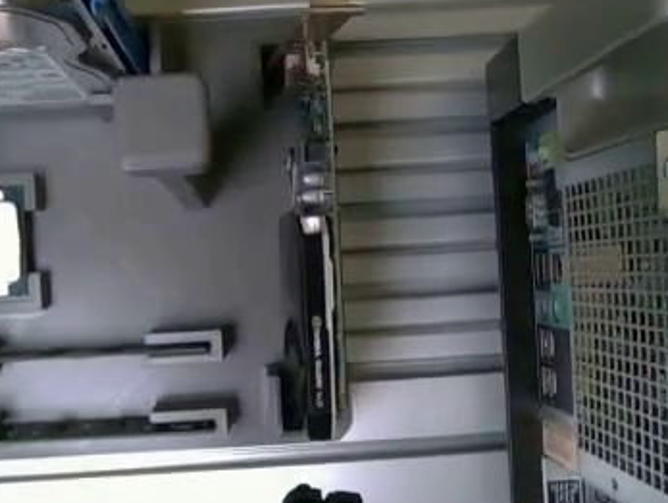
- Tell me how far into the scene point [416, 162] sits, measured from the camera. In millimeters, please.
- 378mm
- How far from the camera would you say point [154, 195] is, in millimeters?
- 360mm
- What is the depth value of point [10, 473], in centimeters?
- 35.5cm
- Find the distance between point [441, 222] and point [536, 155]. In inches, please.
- 2.1in
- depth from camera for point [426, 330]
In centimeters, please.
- 37.6cm
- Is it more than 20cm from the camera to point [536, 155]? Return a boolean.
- true
